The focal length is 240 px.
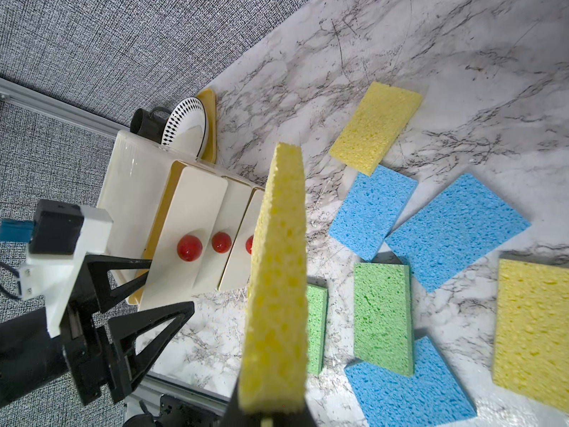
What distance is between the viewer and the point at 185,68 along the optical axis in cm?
60.0

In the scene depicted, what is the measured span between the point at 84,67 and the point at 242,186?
59.9 cm

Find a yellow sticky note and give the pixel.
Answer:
(277, 276)

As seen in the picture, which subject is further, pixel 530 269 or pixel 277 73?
pixel 277 73

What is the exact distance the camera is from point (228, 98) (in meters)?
0.592

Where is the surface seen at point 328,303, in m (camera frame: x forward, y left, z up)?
(0.385, -0.067, -0.131)

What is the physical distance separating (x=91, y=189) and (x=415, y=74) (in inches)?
35.26

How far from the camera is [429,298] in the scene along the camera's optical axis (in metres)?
0.316

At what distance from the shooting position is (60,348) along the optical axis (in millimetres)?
178

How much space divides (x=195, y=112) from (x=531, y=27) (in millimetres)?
624

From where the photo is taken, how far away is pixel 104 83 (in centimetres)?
63.2

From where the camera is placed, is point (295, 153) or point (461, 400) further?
point (461, 400)

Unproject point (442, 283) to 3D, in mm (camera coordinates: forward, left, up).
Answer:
(300, -187, -77)

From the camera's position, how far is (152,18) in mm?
477

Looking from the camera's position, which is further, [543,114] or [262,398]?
[543,114]

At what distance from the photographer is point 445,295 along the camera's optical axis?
0.307 meters

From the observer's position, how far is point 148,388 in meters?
0.614

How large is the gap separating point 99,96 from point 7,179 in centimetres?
31.7
